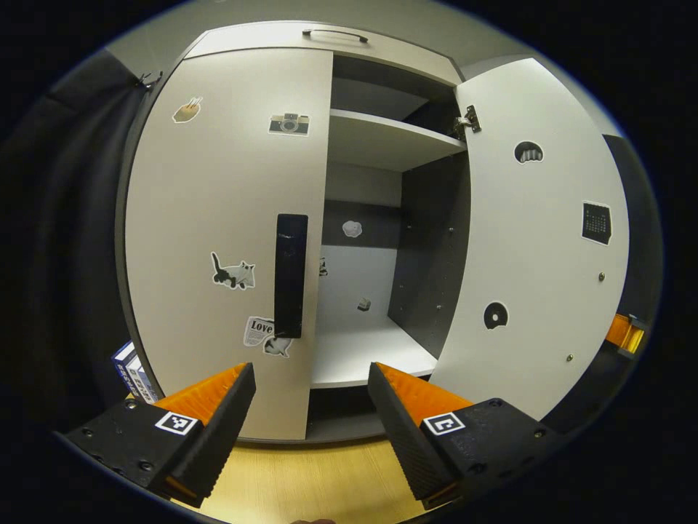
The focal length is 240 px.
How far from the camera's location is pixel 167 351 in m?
0.214

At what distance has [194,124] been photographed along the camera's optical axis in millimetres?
177

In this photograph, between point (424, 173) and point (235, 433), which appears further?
point (424, 173)

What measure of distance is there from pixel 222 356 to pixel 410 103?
2.086 feet

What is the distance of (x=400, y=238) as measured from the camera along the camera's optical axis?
582 mm

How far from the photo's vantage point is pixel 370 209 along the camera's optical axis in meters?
0.556

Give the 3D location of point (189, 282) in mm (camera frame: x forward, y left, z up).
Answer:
(211, 174, -25)

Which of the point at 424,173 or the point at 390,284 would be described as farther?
the point at 390,284

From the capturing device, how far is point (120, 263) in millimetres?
173

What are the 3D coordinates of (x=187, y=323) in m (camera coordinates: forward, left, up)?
(0.217, 0.187, -0.084)

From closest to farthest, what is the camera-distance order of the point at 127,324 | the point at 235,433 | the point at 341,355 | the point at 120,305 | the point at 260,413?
1. the point at 235,433
2. the point at 127,324
3. the point at 260,413
4. the point at 341,355
5. the point at 120,305

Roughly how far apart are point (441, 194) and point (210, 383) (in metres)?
0.457

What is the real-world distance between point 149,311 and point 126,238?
107 millimetres

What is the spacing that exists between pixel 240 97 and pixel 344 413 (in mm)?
677

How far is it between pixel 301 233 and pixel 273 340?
15.2 cm

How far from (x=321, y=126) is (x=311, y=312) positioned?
0.796 ft

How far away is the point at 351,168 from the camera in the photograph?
51.8cm

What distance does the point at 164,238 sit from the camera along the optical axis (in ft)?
0.634

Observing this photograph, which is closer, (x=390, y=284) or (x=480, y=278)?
(x=480, y=278)

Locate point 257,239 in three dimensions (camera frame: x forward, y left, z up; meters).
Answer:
(0.225, 0.094, 0.026)

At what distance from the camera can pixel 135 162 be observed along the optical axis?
0.161m

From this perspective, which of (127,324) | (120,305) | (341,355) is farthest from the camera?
(120,305)

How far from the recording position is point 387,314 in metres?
0.625
